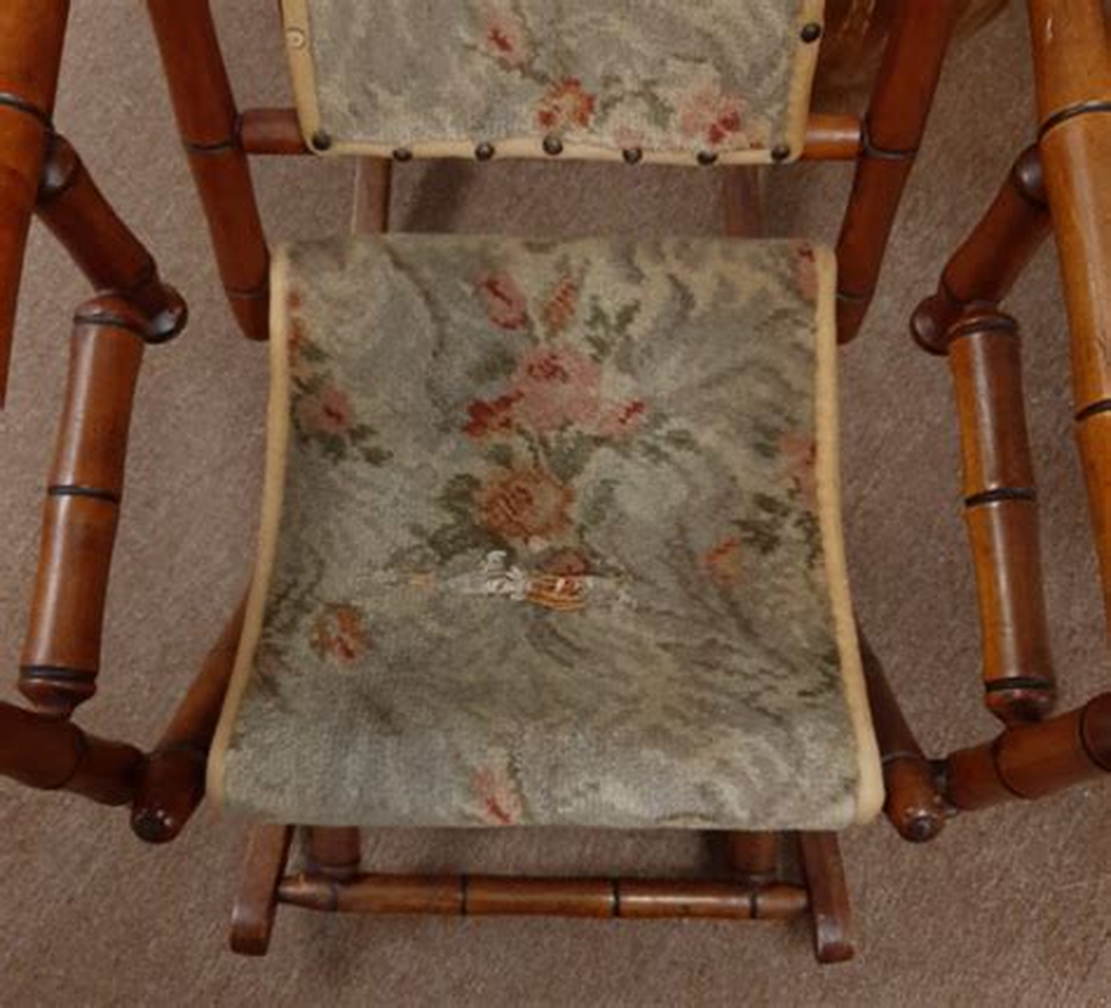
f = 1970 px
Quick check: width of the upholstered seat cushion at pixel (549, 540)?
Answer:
0.39 m
